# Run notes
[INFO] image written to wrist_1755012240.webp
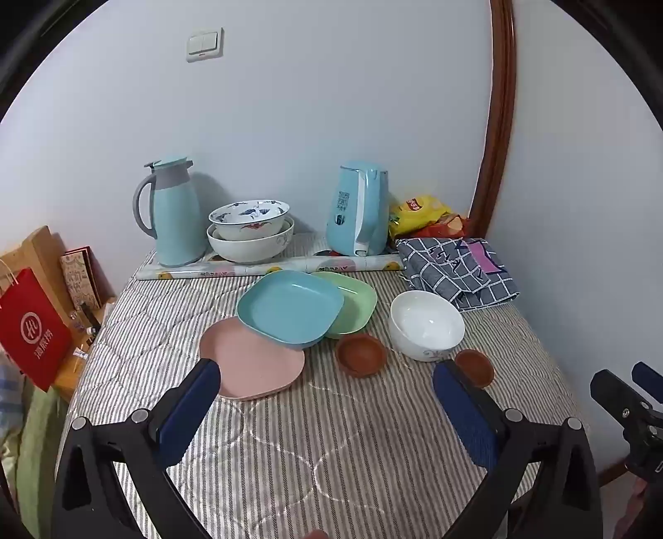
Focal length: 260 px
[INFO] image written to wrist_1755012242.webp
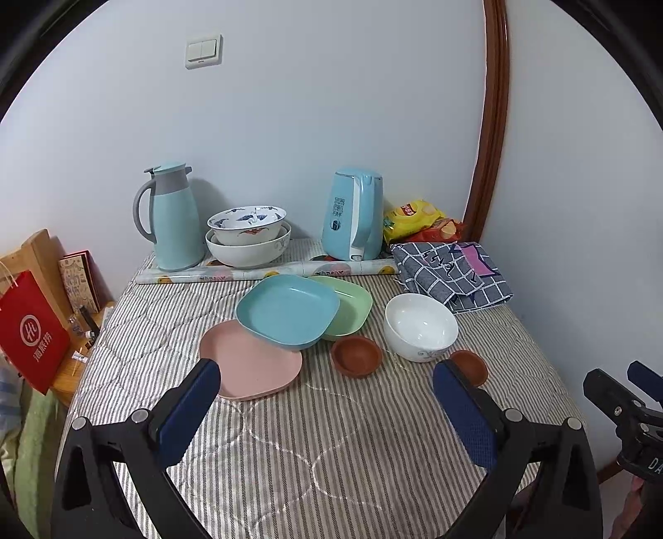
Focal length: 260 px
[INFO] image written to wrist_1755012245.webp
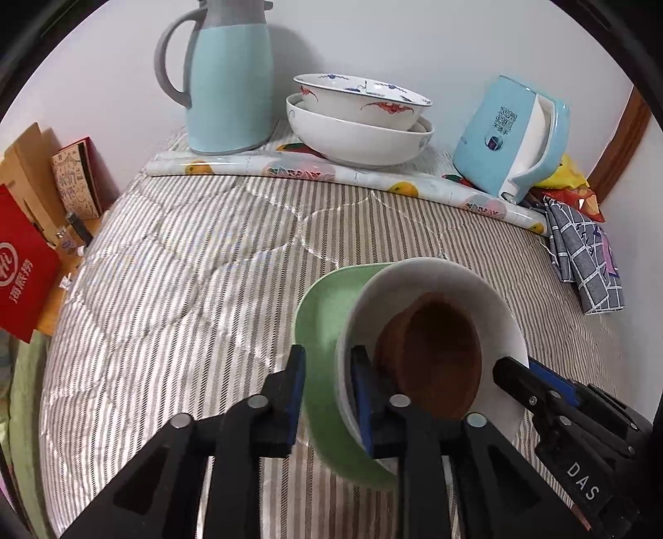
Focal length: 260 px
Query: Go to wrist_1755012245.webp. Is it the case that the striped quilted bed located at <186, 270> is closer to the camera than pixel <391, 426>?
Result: no
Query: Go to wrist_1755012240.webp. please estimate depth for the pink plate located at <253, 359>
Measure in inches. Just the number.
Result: 13.7
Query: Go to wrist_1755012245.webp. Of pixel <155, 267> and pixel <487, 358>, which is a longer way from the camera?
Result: pixel <155, 267>
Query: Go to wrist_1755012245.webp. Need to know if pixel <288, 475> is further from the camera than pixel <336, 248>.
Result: no
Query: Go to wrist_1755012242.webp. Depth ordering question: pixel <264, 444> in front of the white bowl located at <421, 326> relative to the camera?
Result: yes
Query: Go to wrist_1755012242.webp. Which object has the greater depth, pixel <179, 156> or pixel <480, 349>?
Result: pixel <179, 156>
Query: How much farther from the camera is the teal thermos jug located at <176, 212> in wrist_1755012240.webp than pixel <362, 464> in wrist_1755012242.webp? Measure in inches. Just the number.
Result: 8.3
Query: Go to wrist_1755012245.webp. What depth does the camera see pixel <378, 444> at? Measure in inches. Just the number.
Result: 2.5
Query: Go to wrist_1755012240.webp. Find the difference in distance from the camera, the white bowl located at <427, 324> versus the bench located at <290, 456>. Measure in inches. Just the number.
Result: 6.1
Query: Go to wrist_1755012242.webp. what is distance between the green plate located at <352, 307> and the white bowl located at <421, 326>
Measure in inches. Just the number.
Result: 5.2
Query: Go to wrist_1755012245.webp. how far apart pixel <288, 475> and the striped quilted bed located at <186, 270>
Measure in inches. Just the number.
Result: 7.3
